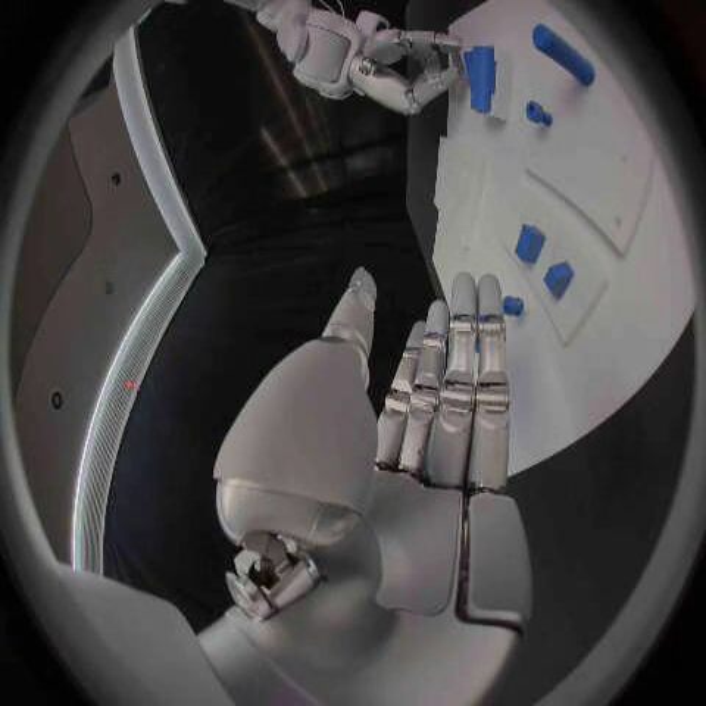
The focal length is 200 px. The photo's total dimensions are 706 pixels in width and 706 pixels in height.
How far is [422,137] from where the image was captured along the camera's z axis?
30.2 centimetres

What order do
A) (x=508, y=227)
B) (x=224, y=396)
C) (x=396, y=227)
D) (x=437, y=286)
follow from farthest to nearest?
1. (x=396, y=227)
2. (x=224, y=396)
3. (x=437, y=286)
4. (x=508, y=227)

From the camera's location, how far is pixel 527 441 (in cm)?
14.1

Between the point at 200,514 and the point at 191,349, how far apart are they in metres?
0.829

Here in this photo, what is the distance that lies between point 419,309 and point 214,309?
51.12 inches

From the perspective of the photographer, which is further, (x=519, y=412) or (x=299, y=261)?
(x=299, y=261)

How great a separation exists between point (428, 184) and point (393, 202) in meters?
0.869

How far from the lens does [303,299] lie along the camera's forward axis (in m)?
1.004

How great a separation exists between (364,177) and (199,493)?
1584 millimetres

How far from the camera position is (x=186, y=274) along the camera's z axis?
1386 millimetres

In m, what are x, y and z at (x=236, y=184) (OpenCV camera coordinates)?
(-0.859, -0.996, 1.109)

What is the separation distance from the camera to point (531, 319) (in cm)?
13.5

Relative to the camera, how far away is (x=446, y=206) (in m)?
0.277

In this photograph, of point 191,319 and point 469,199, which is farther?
point 191,319

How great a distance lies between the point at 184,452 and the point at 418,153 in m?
1.353

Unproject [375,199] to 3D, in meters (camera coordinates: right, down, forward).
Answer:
(0.129, -0.759, 1.075)

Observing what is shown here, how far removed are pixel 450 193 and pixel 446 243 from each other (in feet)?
0.233

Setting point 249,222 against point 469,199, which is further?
point 249,222

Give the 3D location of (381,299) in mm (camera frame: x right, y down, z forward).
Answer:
(123, -205, 897)

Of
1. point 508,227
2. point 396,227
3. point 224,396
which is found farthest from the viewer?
point 396,227

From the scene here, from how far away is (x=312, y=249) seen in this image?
1170 mm

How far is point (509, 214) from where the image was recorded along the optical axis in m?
0.142

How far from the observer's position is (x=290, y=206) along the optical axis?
1.201m
